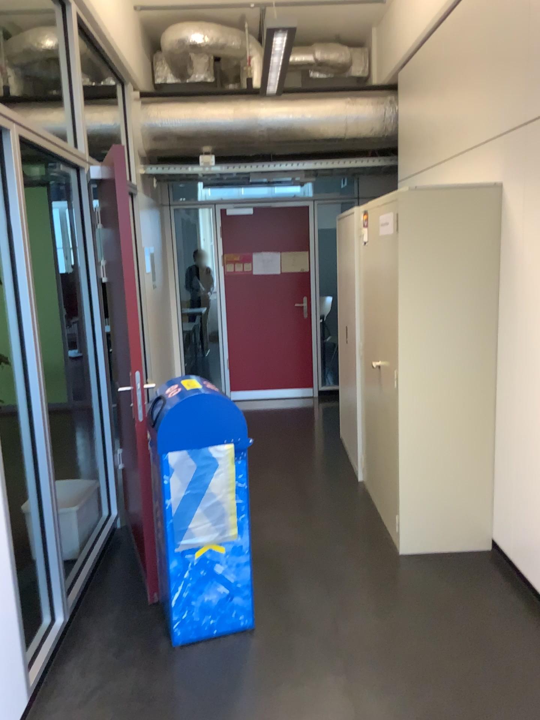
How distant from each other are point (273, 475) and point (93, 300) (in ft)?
5.90

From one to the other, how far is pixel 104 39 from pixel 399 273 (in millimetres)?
2451

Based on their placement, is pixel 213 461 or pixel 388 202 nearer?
pixel 213 461

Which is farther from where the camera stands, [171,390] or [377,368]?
[377,368]

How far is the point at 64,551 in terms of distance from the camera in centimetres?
257

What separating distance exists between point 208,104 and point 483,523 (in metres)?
3.60

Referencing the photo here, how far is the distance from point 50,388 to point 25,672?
1.51 meters

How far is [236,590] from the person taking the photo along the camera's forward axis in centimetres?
257

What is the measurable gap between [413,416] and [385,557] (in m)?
0.76

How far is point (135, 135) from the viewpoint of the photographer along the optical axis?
4805 mm

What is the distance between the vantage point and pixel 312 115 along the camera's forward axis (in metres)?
4.90

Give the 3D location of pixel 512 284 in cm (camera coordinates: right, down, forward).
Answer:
(118, -33, 288)

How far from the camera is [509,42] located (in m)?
2.69

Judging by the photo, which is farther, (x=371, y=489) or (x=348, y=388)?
(x=348, y=388)

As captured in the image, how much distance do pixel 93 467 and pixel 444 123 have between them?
2948mm

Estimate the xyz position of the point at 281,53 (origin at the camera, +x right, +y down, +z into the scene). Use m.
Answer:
(0.07, -1.66, 3.29)

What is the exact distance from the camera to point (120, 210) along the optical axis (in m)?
2.91

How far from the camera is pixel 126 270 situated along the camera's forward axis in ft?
10.1

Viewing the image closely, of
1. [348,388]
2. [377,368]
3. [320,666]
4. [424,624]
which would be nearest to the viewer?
[320,666]

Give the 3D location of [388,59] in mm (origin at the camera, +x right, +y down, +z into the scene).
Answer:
(971, -2385, 4820)

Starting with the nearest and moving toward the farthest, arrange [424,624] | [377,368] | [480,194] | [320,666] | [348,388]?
[320,666] < [424,624] < [480,194] < [377,368] < [348,388]

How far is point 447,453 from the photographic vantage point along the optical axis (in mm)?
3137

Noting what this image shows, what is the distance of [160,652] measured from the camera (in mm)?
2445
